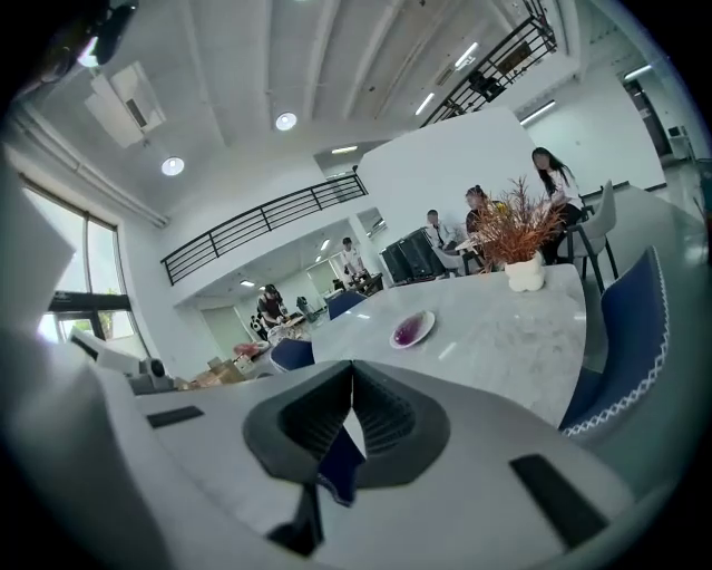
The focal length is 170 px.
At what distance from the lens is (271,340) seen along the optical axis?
7.023ft

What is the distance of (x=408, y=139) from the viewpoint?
2.64m

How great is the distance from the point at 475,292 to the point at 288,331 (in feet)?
7.55

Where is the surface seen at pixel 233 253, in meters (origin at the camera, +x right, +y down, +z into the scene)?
(-2.972, -0.749, 3.527)

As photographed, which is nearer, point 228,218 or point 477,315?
point 477,315

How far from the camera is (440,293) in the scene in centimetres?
63.1

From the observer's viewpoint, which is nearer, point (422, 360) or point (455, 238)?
point (422, 360)

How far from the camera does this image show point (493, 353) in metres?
0.24

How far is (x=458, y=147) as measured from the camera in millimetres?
2018

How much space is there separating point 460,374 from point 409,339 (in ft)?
0.57

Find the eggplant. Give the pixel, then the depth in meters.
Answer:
(409, 330), 0.432 meters

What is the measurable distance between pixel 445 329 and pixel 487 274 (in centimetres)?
32.4

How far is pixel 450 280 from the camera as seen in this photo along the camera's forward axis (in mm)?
695

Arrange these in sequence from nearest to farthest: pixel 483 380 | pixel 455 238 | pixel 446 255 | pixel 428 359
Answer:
pixel 483 380
pixel 428 359
pixel 446 255
pixel 455 238

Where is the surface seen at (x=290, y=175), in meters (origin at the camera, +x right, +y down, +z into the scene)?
(-1.769, -2.933, 3.886)

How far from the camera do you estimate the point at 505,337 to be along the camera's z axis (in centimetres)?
25.4

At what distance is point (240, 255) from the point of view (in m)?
3.57

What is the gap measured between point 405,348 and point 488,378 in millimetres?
234
